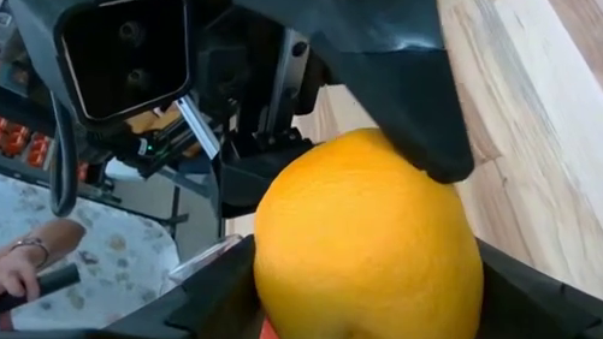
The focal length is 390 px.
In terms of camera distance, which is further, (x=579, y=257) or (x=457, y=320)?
(x=579, y=257)

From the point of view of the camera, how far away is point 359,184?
0.238 feet

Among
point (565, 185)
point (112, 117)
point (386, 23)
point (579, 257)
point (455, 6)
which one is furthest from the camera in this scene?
point (455, 6)

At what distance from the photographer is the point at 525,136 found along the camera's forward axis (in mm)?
344

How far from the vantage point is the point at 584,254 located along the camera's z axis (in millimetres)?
277

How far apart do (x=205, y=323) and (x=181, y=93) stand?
0.350 feet

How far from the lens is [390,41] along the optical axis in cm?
9.1

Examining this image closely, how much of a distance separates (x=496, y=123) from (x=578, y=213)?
11.5 centimetres

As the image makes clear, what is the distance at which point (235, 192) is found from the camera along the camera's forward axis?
169mm

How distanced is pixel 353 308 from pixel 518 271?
0.126 feet

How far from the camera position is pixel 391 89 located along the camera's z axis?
0.086 m

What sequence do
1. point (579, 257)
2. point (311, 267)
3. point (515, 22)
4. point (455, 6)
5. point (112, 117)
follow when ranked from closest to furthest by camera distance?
1. point (311, 267)
2. point (112, 117)
3. point (579, 257)
4. point (515, 22)
5. point (455, 6)

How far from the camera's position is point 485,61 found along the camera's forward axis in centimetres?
40.5

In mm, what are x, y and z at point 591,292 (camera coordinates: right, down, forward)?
(210, 89, 265)

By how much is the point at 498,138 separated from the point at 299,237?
34.6 centimetres

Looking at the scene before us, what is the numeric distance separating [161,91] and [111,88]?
0.059 feet

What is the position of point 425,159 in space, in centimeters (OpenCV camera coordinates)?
(2.6, -0.2, 8.2)

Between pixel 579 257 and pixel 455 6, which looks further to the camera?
pixel 455 6

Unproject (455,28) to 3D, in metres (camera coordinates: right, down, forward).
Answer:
(0.180, -0.165, 0.451)

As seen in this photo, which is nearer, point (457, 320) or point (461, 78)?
point (457, 320)

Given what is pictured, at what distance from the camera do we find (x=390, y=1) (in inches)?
3.84

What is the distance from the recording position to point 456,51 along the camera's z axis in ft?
1.436

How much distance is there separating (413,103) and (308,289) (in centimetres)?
4.6
